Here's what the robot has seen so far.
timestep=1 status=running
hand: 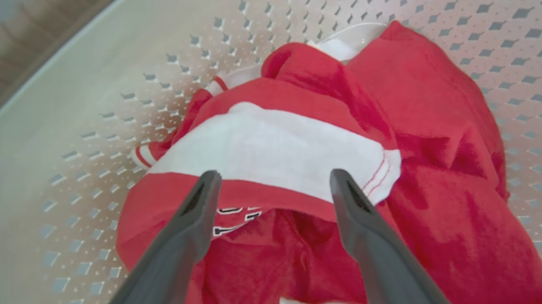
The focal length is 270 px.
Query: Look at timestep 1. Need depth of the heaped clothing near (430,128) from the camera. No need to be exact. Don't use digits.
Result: One hundred fifty-two millimetres.
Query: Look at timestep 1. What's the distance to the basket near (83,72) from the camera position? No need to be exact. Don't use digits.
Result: Ninety-five millimetres.
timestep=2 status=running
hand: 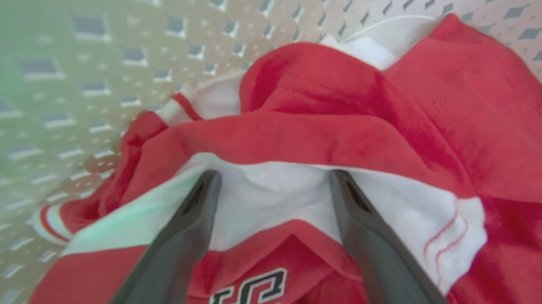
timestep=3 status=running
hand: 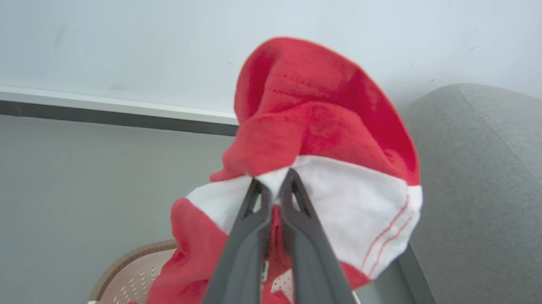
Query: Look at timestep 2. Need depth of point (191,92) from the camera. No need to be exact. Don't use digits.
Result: One hundred ten millimetres.
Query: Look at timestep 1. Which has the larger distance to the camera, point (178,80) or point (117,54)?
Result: Point (178,80).
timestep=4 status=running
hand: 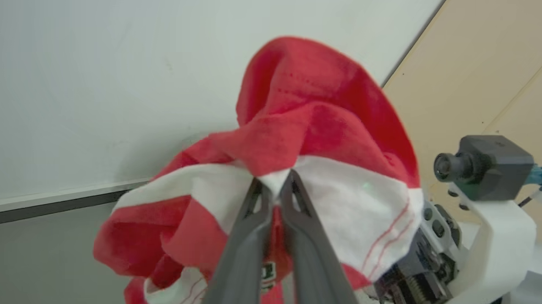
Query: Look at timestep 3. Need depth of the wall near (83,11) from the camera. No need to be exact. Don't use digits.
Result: Four hundred five millimetres.
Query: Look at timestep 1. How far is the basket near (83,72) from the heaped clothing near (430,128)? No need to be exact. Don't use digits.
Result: One hundred sixty-nine millimetres.
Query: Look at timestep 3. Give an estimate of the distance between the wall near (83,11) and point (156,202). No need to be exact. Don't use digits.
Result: Three hundred thirty-seven millimetres.
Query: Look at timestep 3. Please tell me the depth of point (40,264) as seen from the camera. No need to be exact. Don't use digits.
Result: Three hundred eighty-three millimetres.
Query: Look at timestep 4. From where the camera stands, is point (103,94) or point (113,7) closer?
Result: Point (113,7).
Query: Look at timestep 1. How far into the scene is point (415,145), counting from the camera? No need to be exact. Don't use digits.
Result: One hundred fifty-five millimetres.
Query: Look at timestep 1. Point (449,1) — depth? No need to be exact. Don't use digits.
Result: One hundred fifty-seven millimetres.
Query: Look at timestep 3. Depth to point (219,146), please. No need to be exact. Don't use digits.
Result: Six hundred thirty-six millimetres.
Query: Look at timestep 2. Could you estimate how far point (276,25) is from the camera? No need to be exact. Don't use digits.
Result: One hundred three millimetres.
